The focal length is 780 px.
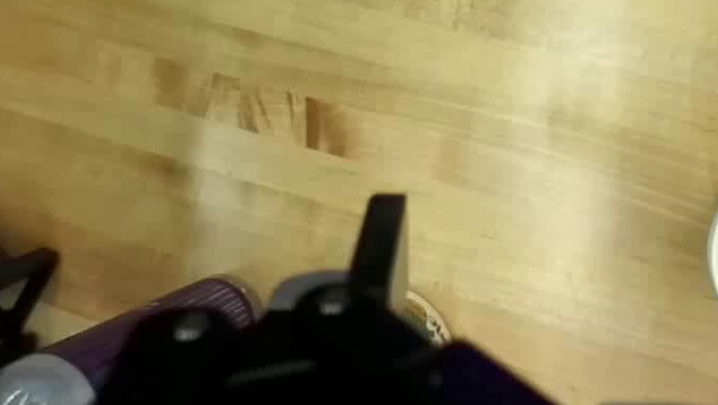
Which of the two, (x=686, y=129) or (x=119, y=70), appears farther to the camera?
(x=119, y=70)

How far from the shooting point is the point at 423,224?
41.2 cm

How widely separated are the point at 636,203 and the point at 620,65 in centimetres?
6.8

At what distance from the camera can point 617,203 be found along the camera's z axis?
1.211 feet

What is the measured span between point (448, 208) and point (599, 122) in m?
0.090

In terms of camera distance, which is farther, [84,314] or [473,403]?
[84,314]

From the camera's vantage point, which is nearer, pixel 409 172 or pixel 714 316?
pixel 714 316

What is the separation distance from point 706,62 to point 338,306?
295 millimetres

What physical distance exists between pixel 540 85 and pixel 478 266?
0.098 metres

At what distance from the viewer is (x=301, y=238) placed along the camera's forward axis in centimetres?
44.6

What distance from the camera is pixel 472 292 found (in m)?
0.404

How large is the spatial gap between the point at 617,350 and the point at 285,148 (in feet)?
0.681

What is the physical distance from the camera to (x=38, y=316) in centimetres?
52.5

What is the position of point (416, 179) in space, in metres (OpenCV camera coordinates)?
(0.031, -0.012, 0.411)

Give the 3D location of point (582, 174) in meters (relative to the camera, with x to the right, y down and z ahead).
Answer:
(0.110, -0.013, 0.375)

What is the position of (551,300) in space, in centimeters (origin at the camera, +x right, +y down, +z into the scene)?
(9.7, 4.9, 38.7)

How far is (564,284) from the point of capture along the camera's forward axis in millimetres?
384

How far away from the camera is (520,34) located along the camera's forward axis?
37.9 cm

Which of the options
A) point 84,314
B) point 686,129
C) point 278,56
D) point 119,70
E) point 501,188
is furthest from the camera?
point 84,314

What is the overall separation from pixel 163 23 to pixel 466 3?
0.181 m

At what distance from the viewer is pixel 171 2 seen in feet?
1.505

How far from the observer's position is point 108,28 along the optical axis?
0.477 meters

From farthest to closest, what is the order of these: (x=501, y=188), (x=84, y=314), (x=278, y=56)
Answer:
1. (x=84, y=314)
2. (x=278, y=56)
3. (x=501, y=188)
